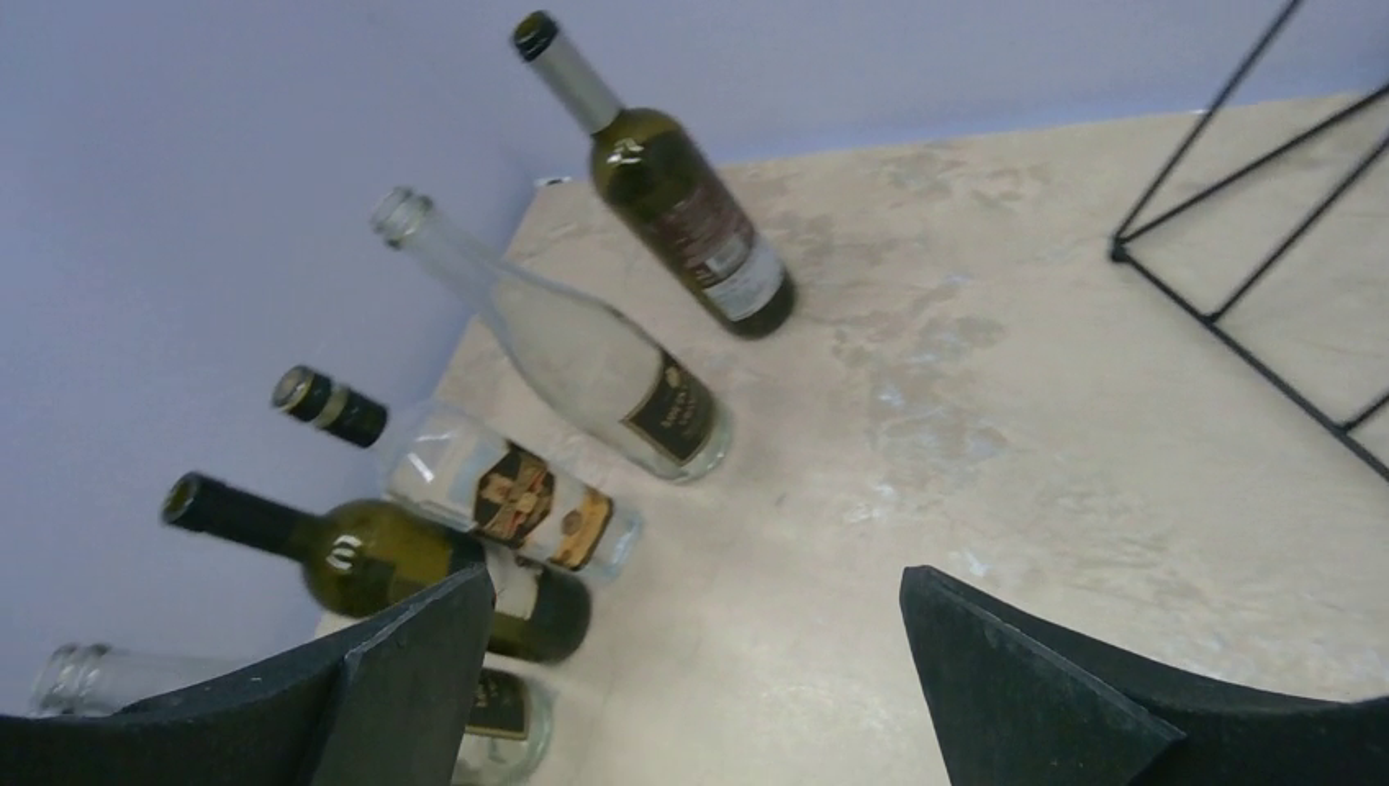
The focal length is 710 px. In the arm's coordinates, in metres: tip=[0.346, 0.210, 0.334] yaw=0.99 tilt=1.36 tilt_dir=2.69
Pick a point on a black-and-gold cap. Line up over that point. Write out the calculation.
Black-and-gold cap: at (315, 400)
Where the gripper would land: (1006, 752)
Gap right in the image ≈ -0.262 m
Gap up in the image ≈ 0.161 m
Image right, in the arm's axes = (cos(yaw), sin(yaw)) = (cos(0.99), sin(0.99)) = (0.549, 0.836)
Image up, in the arm's axes = (-sin(yaw), cos(yaw)) = (-0.836, 0.549)
Move = gap right × image right + gap up × image up = -0.262 × (0.549, 0.836) + 0.161 × (-0.836, 0.549) = (-0.278, -0.131) m
Target = tip + move = (0.346, 0.210) + (-0.278, -0.131) = (0.068, 0.079) m
Length of the move = √((-0.278)² + (-0.131)²) = 0.307 m
Lined up already (within 0.02 m)? 0.307 ≥ 0.02, so no
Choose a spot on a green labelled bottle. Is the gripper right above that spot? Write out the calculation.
Green labelled bottle: at (657, 184)
Where the gripper would land: (1006, 752)
Gap right in the image ≈ -0.104 m
Gap up in the image ≈ 0.321 m
Image right, in the arm's axes = (cos(yaw), sin(yaw)) = (cos(0.99), sin(0.99)) = (0.549, 0.836)
Image up, in the arm's axes = (-sin(yaw), cos(yaw)) = (-0.836, 0.549)
Move = gap right × image right + gap up × image up = -0.104 × (0.549, 0.836) + 0.321 × (-0.836, 0.549) = (-0.325, 0.089) m
Target = tip + move = (0.346, 0.210) + (-0.325, 0.089) = (0.021, 0.299) m
Length of the move = √((-0.325)² + 0.089²) = 0.337 m
Lined up (within 0.02 m)? 0.337 ≥ 0.02, so no
